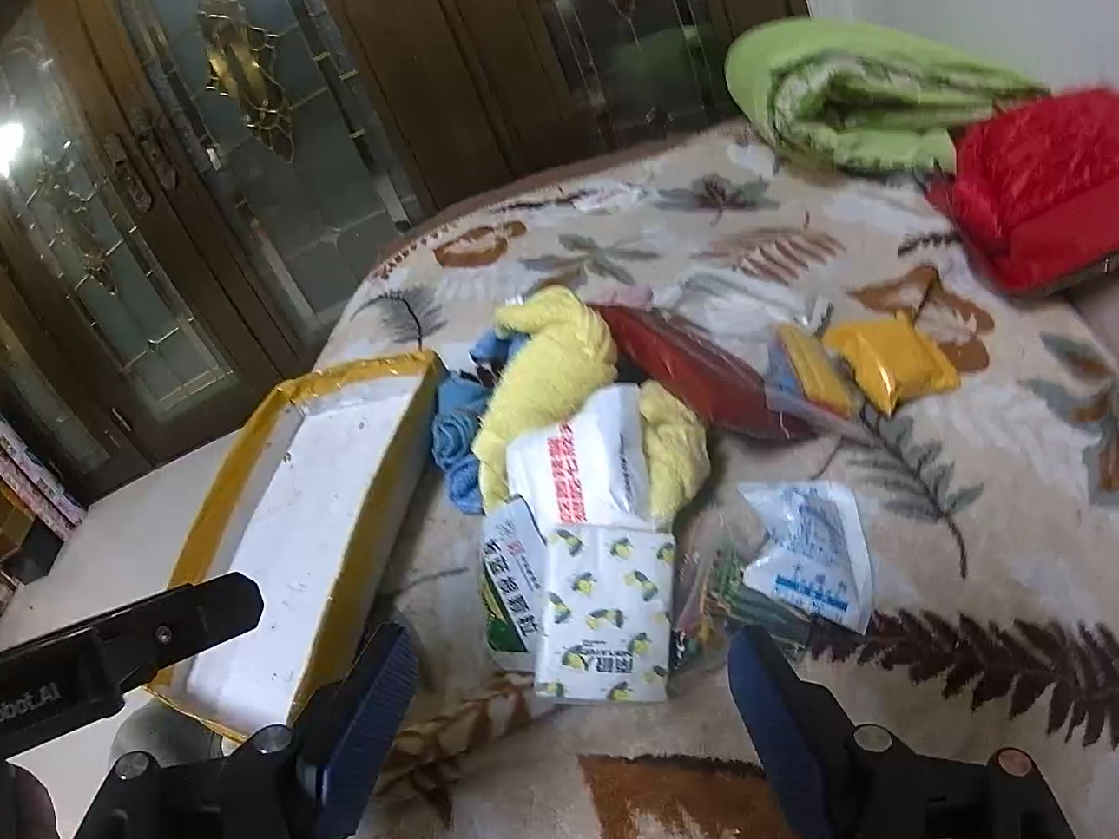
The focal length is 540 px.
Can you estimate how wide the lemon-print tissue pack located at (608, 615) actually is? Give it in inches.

roughly 2.0 in

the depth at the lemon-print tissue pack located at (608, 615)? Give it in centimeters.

roughly 20.7 cm

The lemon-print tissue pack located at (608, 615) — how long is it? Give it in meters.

roughly 0.071 m

